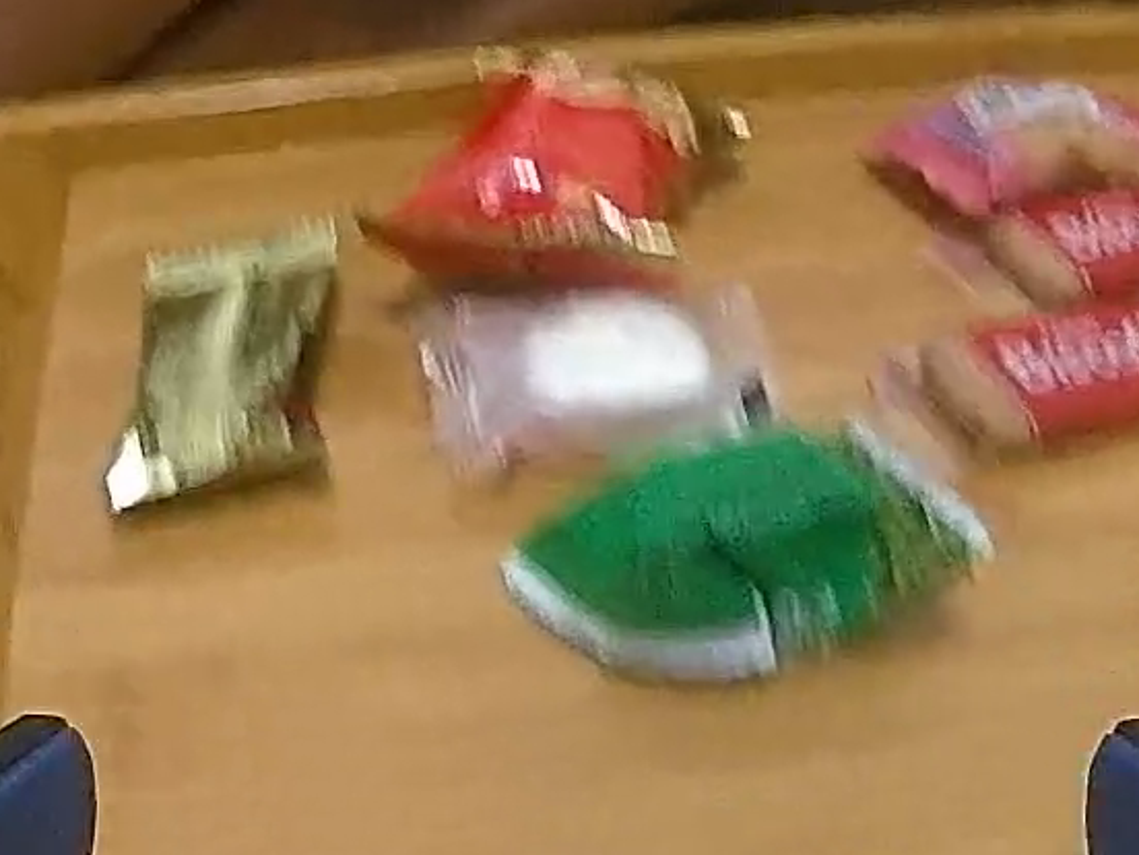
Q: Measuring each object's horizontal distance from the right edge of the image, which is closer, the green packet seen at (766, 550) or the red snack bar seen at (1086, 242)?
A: the red snack bar
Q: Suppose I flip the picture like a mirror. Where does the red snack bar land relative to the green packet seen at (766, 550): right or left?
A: left
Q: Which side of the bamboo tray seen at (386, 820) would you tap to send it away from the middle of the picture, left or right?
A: right
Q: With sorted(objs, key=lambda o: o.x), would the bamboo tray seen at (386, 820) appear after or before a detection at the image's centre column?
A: before
